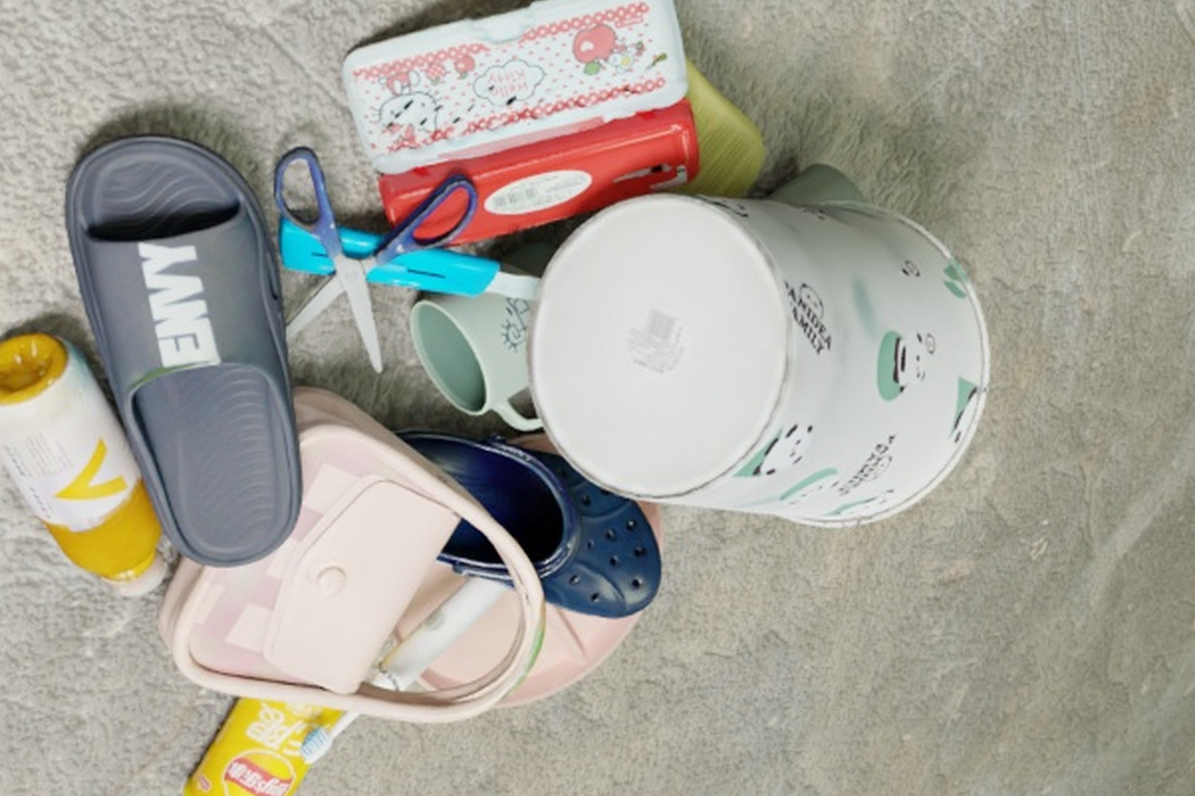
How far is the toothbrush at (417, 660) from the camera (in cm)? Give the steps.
Edges: (301, 759), (493, 580)
Real size across the line of sight ≈ 18.2 cm
Size in pixels = √((493 - 301)² + (759 - 580)²) = 262 px
Focal length ≈ 1820 px
Depth = focal length × real size / size in pixels = 1820 × 18.2 / 262 = 126.4 cm
